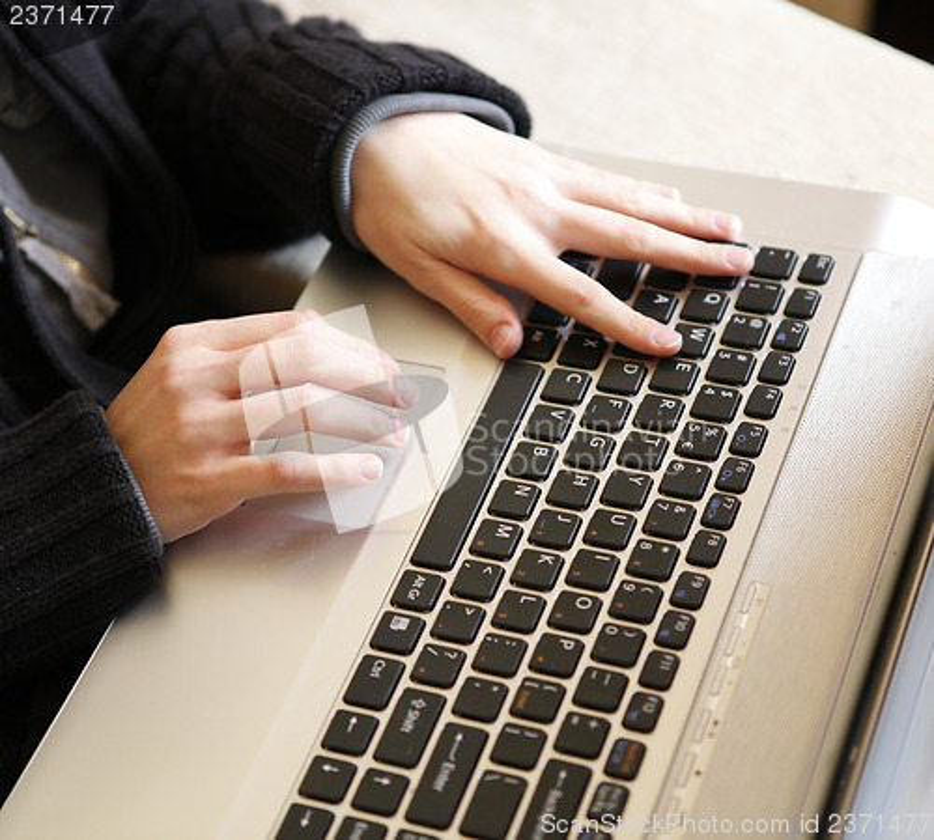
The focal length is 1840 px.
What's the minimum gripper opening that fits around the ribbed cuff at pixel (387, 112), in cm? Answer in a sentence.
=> The real width of the ribbed cuff at pixel (387, 112) is roughly 8.1 cm.
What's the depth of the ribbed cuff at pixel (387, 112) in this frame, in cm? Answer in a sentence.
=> The ribbed cuff at pixel (387, 112) lies at roughly 85.6 cm from the camera.
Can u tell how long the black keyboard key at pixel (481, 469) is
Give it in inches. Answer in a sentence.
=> The real-world length of the black keyboard key at pixel (481, 469) comes to approximately 3.7 in.
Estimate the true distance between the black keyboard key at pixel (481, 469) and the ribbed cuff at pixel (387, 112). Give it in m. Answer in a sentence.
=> From the black keyboard key at pixel (481, 469) to the ribbed cuff at pixel (387, 112) it is 0.191 m.
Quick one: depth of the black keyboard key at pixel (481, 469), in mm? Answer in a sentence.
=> The camera is separated from the black keyboard key at pixel (481, 469) by 767 mm.
